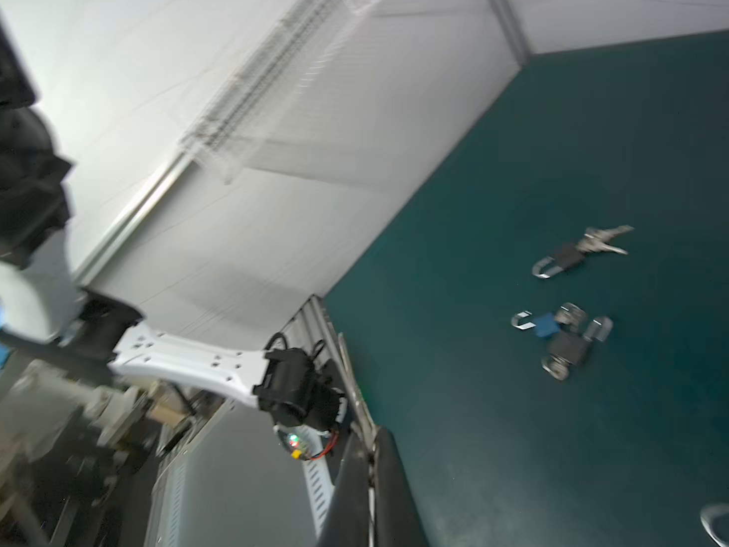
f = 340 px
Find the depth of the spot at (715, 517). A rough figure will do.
24 cm
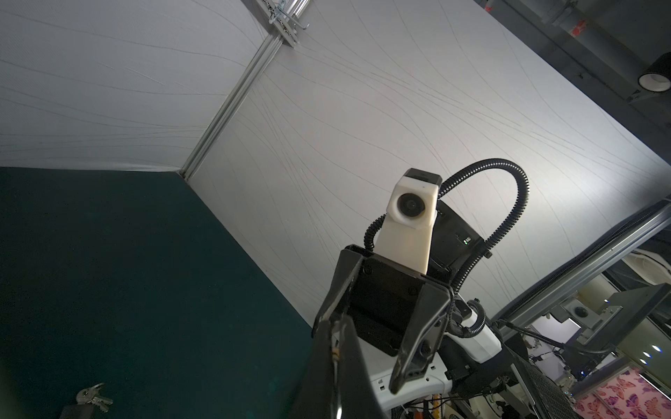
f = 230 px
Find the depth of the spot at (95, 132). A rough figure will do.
55 cm
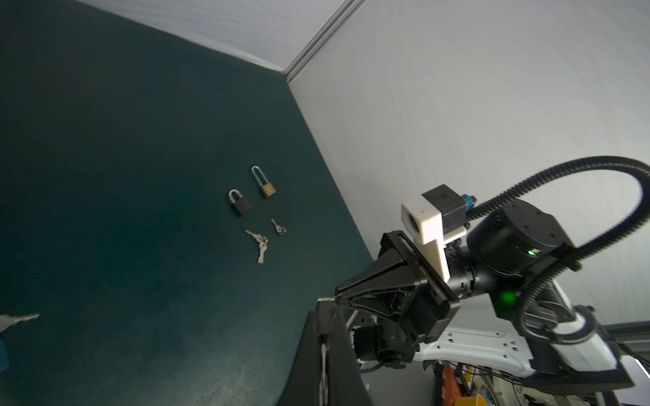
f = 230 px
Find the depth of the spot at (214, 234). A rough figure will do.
40 cm
